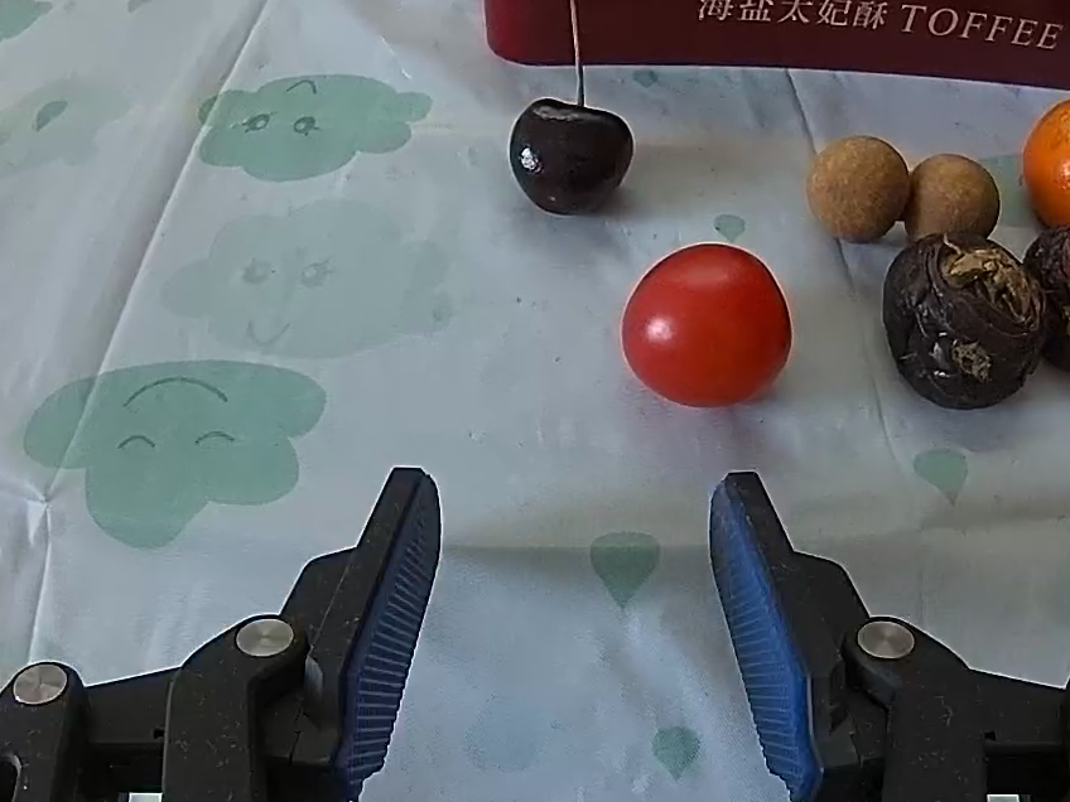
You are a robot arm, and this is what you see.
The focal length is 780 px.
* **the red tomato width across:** 0.031 metres
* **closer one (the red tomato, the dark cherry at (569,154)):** The red tomato
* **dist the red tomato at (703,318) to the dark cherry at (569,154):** 0.054 metres
